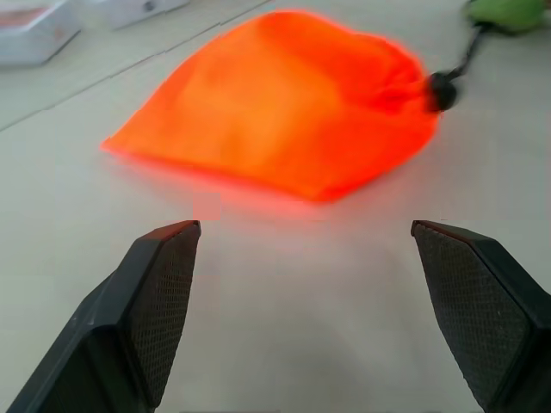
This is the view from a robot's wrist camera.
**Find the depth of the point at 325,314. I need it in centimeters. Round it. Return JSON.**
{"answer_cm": 11}

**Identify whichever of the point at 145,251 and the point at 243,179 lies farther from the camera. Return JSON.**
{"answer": "point at 243,179"}

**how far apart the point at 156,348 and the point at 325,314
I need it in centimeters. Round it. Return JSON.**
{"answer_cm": 6}

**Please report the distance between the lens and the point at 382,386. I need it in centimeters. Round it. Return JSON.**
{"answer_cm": 9}

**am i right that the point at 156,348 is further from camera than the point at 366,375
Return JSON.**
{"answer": false}

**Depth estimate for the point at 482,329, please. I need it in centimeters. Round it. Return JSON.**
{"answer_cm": 7}

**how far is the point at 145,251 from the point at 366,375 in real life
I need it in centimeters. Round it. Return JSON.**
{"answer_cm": 7}

